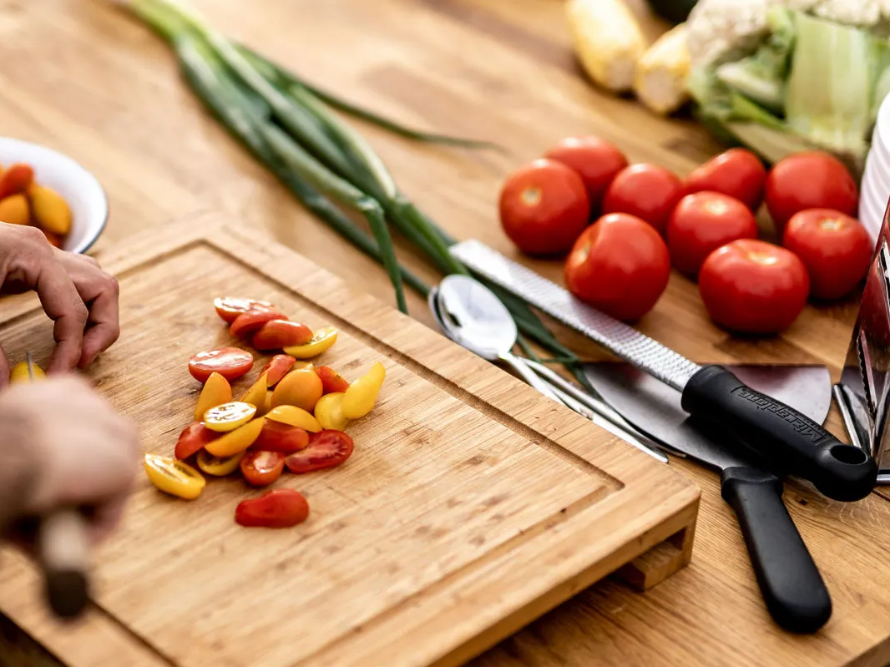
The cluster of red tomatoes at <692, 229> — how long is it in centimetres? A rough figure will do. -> 22
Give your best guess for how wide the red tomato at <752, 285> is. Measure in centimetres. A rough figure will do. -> 6
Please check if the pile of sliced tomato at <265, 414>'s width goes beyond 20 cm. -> Nope.
